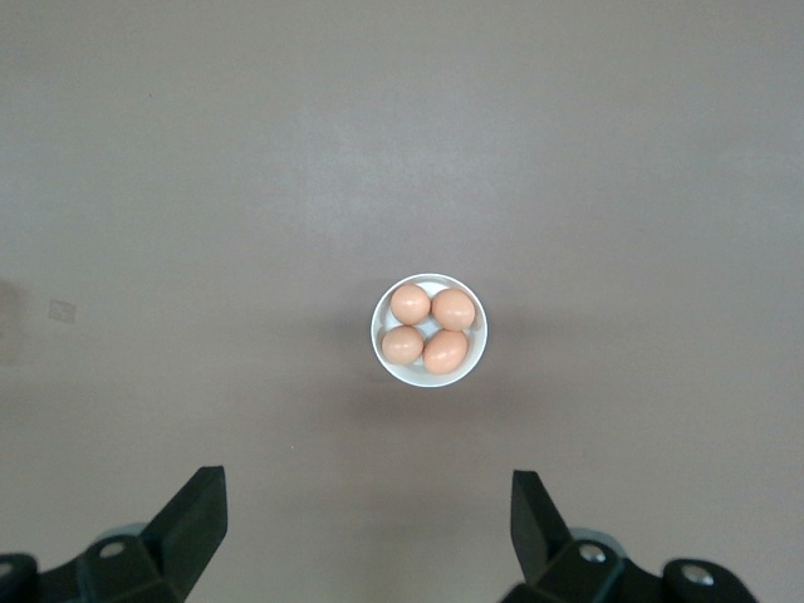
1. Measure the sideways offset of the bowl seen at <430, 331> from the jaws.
I'd say 0.041 meters to the right.
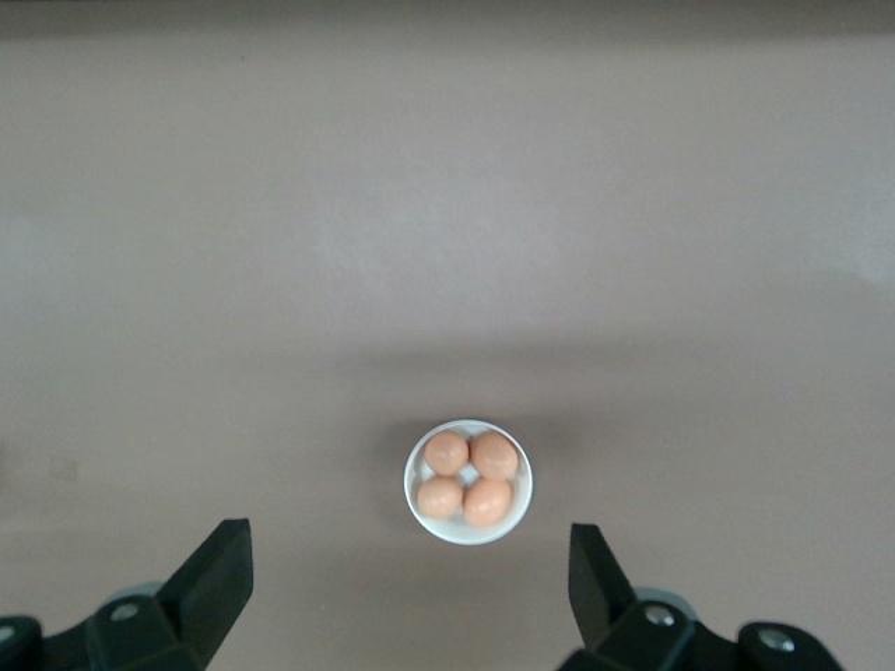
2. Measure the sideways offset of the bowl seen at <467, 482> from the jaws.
I'd say 0.031 meters to the right.
